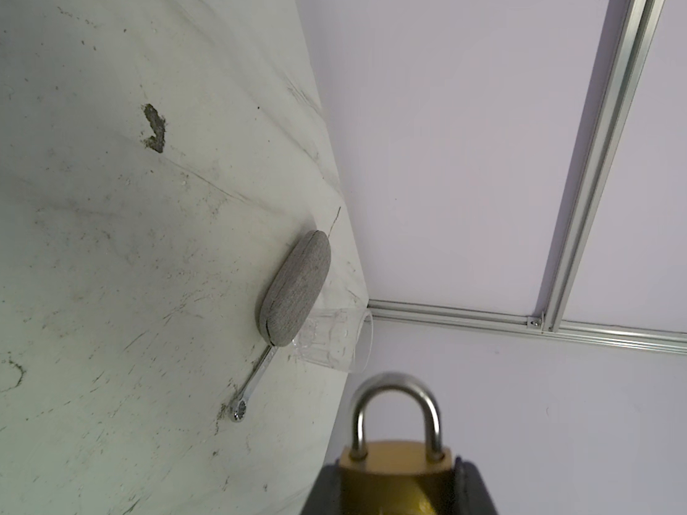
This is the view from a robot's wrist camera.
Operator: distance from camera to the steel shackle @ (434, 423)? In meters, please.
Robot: 0.093 meters
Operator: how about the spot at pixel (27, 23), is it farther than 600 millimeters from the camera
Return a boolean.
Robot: false
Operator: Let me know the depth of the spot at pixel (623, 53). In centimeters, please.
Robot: 42.4 centimeters
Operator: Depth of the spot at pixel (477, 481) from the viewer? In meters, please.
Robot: 0.082 meters
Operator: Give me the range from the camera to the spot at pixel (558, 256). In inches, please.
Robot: 26.9 inches
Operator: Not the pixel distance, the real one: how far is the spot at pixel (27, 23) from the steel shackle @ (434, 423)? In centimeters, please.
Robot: 27.7 centimeters
